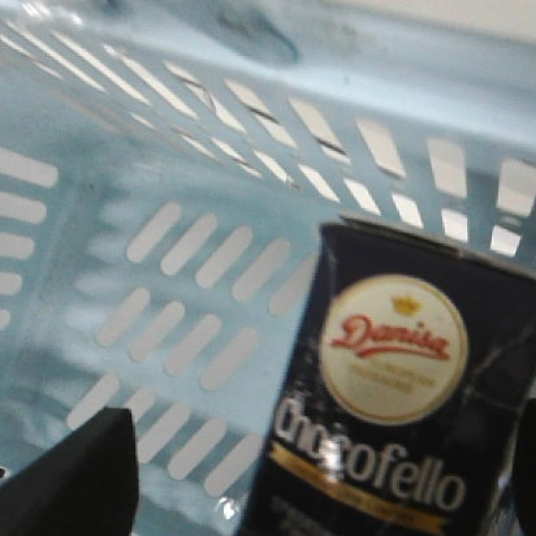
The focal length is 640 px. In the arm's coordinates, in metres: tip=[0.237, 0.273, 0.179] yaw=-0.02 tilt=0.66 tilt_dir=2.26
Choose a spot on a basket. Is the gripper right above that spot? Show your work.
Basket: at (128, 169)
Spot straight below the gripper: (322, 451)
Error right in the image ≈ -0.162 m
Error up in the image ≈ 0.109 m
Image right, in the arm's axes = (cos(yaw), sin(yaw)) = (cos(-0.02), sin(-0.02)) = (1.000, -0.020)
Image up, in the arm's axes = (-sin(yaw), cos(yaw)) = (0.020, 1.000)
Move = error right × image right + error up × image up = -0.162 × (1.000, -0.020) + 0.109 × (0.020, 1.000) = (-0.160, 0.112) m
New position = tip + move = (0.237, 0.273) + (-0.160, 0.112) = (0.077, 0.385) m
Length of the move = √((-0.160)² + 0.112²) = 0.195 m
Lined up (within 0.02 m)? 0.195 ≥ 0.02, so no
